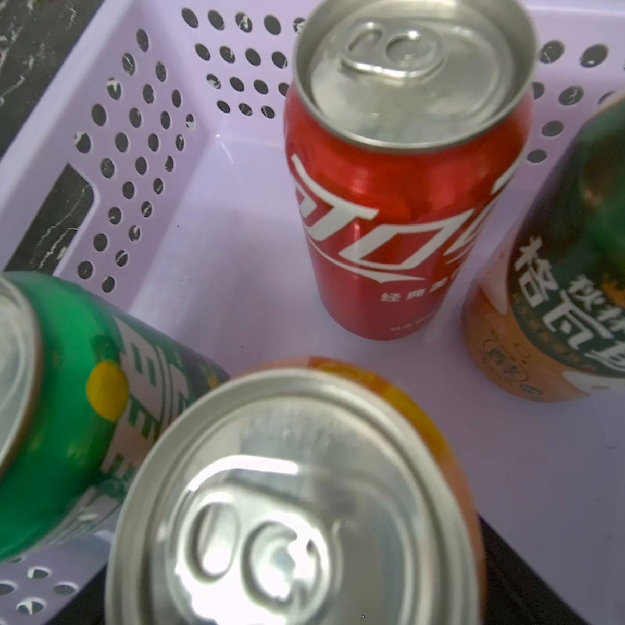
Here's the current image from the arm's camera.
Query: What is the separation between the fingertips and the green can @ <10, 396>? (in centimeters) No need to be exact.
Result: 8
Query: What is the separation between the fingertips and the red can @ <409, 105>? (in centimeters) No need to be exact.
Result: 10
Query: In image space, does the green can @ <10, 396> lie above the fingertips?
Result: yes
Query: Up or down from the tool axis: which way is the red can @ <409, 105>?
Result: up
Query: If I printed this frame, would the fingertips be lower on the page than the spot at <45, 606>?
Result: no
